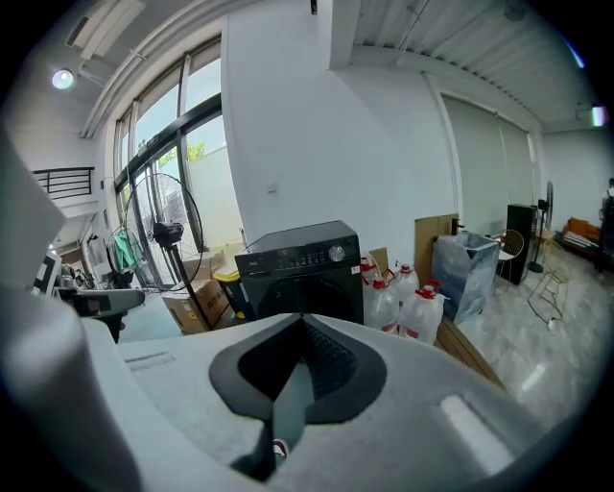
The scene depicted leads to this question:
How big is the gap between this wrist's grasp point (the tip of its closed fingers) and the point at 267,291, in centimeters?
63.1

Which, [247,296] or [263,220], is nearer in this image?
[247,296]

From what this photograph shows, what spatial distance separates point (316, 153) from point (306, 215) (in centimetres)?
56.8

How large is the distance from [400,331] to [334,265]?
79.2cm

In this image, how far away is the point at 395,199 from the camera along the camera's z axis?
3.916ft

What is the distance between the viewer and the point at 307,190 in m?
1.250

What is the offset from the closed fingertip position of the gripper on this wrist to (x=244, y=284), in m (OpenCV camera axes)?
(-0.304, 0.157, 0.597)

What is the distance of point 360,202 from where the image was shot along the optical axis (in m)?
1.233

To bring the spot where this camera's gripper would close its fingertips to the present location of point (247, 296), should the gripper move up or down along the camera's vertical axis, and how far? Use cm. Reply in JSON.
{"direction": "down", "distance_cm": 22.5}

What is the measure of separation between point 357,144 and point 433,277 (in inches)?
61.68

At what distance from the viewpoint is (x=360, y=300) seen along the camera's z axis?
65.4 cm

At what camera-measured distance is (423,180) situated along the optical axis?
111.2 cm

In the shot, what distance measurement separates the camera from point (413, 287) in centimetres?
93.8

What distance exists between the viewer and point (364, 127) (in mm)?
1046

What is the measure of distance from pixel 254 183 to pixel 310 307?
118.2cm

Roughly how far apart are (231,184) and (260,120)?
2.601 ft

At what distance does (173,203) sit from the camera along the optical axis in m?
1.701

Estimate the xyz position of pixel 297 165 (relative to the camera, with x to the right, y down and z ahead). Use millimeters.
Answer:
(-57, -698, 1198)

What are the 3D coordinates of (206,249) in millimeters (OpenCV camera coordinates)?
(-1411, 74, 1870)

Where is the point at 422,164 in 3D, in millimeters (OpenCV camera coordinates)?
(1151, -773, 1075)

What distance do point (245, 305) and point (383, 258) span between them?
1413 mm

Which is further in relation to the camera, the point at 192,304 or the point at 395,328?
the point at 192,304

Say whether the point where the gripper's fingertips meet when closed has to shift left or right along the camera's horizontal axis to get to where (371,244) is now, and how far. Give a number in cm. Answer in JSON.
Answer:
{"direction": "right", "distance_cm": 66.0}

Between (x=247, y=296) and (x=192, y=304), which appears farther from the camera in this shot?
(x=192, y=304)

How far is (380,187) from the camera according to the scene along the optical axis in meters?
1.182
